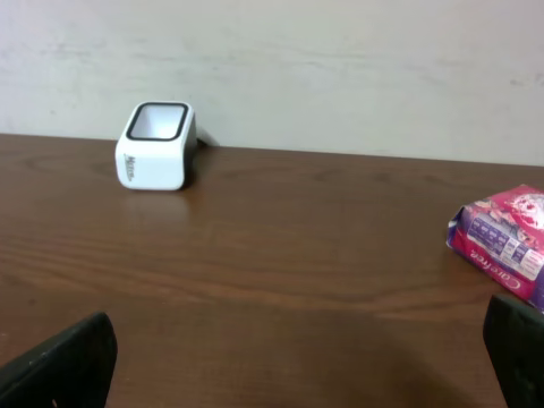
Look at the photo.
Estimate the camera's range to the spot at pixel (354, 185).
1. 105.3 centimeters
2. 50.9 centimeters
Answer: 2. 50.9 centimeters
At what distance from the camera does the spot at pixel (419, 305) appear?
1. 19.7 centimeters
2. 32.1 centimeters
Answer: 2. 32.1 centimeters
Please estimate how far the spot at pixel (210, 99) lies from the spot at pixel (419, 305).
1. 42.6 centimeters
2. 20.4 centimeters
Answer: 1. 42.6 centimeters
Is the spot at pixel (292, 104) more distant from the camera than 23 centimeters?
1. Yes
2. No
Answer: 1. Yes
